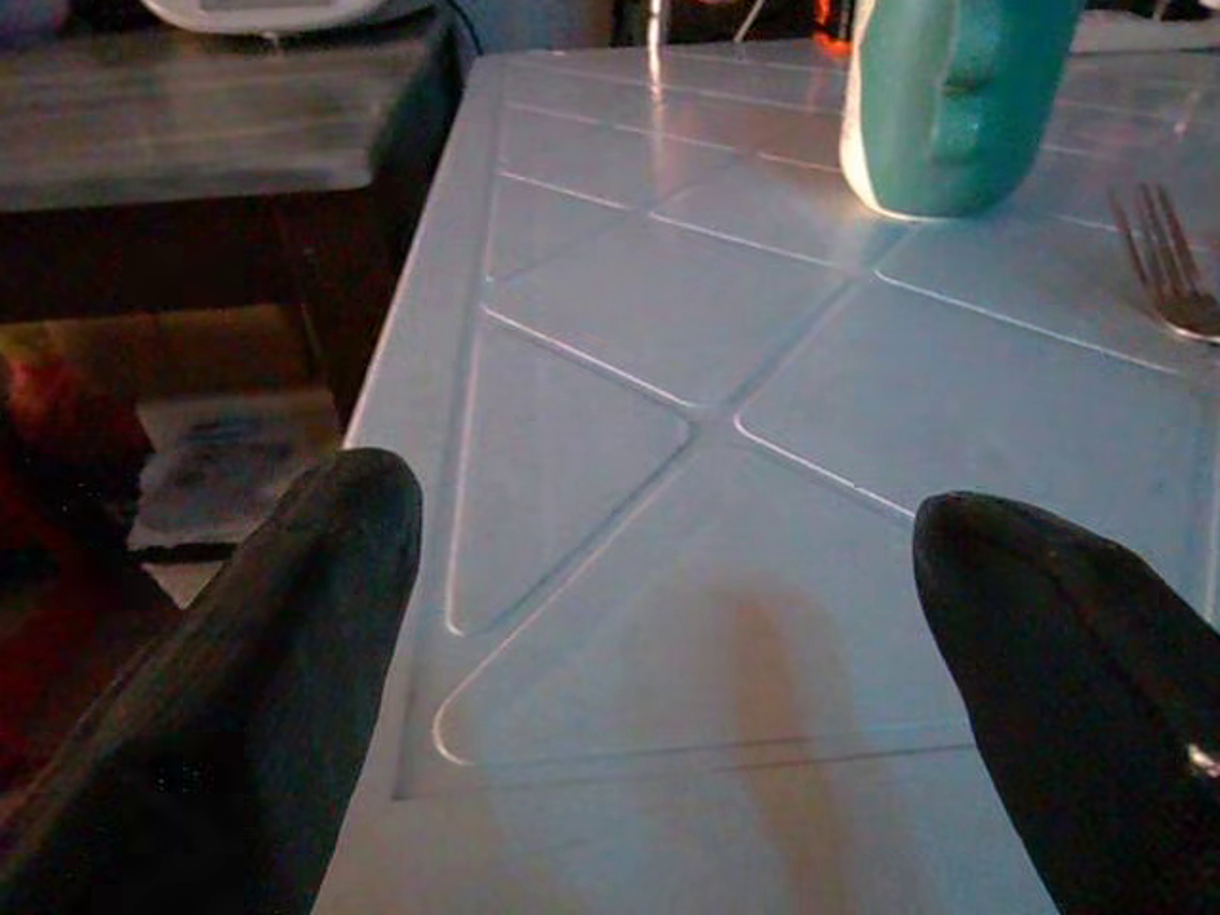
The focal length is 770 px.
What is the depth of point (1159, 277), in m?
0.257
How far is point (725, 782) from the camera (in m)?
0.121
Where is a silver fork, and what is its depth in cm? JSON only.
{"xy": [1167, 267], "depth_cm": 26.2}
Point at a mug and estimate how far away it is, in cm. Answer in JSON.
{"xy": [955, 77], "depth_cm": 25.9}
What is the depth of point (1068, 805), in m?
0.070
